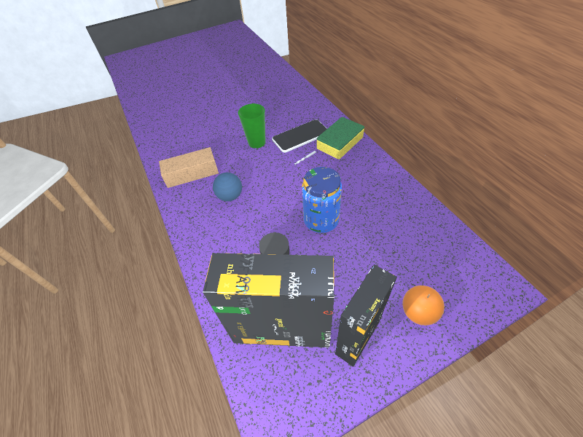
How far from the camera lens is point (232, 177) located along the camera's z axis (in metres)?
0.748

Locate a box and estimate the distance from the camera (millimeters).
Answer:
(272,298), 425 millimeters

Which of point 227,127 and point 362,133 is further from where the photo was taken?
point 227,127

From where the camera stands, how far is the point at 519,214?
84.9 centimetres

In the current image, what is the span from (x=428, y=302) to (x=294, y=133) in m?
0.566

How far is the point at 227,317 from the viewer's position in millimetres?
487

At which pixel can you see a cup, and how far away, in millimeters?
(254,124), 832 millimeters

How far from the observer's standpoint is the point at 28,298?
1560 mm

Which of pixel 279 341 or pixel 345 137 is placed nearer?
pixel 279 341

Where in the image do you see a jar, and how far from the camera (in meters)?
[321, 199], 0.629 meters

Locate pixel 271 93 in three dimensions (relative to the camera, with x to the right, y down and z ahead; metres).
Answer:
(-0.063, -0.396, 1.059)

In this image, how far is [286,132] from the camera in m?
0.920

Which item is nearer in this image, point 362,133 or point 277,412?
point 277,412

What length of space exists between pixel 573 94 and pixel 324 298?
63.7 centimetres

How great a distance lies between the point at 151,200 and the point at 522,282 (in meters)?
1.781

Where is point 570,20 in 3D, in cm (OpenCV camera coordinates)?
(49.5, -35.3, 59.4)

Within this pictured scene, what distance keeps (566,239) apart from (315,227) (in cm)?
58.3

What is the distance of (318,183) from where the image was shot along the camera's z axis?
63.0 cm

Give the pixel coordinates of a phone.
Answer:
(299, 135)

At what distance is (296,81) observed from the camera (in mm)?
1096

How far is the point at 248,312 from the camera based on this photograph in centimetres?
46.9
